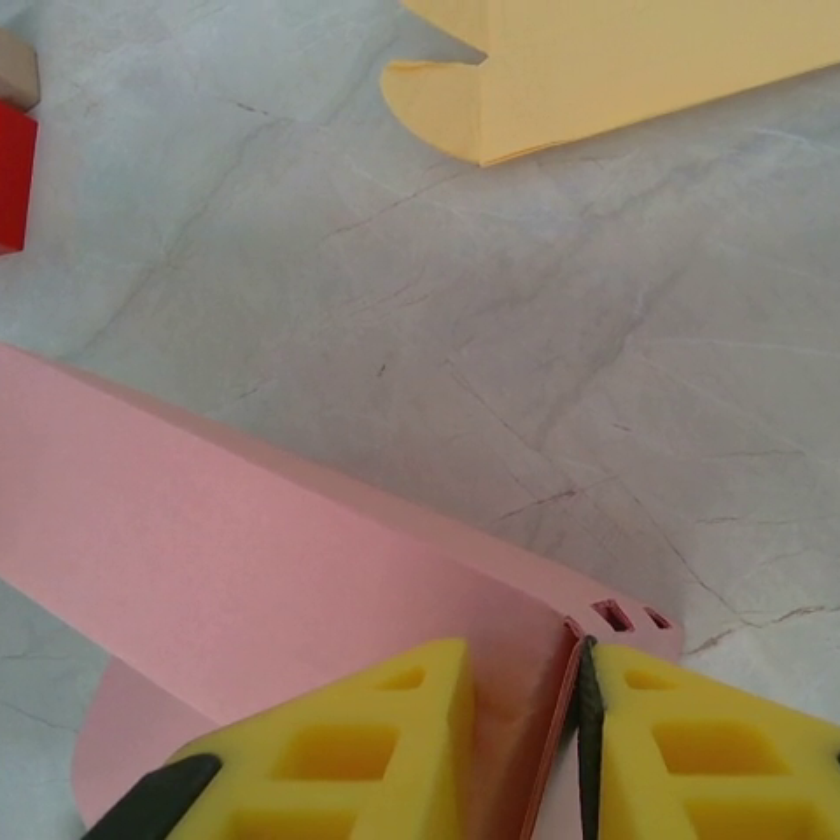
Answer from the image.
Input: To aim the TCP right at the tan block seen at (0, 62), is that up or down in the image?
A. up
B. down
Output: A
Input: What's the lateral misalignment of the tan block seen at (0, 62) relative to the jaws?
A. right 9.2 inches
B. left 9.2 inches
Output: B
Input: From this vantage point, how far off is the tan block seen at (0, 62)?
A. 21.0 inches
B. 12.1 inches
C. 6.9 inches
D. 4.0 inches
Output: B
